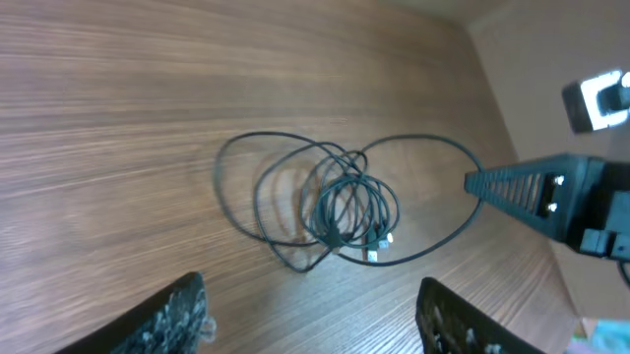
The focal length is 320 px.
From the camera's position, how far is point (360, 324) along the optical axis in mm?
376

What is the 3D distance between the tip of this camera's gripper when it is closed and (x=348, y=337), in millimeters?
305

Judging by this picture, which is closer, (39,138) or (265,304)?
(39,138)

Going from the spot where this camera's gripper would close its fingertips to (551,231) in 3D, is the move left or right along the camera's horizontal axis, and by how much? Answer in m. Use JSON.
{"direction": "right", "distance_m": 0.179}

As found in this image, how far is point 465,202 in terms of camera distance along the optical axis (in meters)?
0.593

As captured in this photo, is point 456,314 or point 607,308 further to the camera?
point 607,308

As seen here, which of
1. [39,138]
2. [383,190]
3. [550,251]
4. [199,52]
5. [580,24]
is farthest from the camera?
[550,251]

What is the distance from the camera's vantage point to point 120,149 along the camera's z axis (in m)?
0.274

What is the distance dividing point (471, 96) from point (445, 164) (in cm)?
25.8

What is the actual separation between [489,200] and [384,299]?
20.6 centimetres

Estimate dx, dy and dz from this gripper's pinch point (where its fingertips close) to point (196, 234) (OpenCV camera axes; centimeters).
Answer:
(-10.8, 1.8, 19.7)

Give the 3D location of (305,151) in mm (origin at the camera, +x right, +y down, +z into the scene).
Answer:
(-12, -32, 397)

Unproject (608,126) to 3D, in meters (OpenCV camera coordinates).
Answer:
(0.211, -0.037, 0.227)

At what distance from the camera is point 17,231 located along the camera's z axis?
22.1 cm

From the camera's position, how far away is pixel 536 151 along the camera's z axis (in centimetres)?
79.6

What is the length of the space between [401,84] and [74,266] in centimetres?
53.1

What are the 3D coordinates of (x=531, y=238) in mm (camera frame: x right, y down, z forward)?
(498, 140, 730)

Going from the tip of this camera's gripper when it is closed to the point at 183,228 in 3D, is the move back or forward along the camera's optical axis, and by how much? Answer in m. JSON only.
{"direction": "forward", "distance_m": 0.192}

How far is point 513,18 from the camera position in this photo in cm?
79.3

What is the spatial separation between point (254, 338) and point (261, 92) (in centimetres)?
26.6

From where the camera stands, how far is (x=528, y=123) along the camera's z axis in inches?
31.59

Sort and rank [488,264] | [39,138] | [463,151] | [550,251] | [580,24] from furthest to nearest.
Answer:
[550,251] → [580,24] → [463,151] → [488,264] → [39,138]

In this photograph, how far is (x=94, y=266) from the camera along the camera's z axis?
241 millimetres

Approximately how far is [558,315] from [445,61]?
62.4 centimetres

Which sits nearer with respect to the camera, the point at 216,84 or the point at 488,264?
the point at 216,84

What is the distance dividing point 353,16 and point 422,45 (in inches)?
7.90

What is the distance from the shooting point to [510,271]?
0.625 m
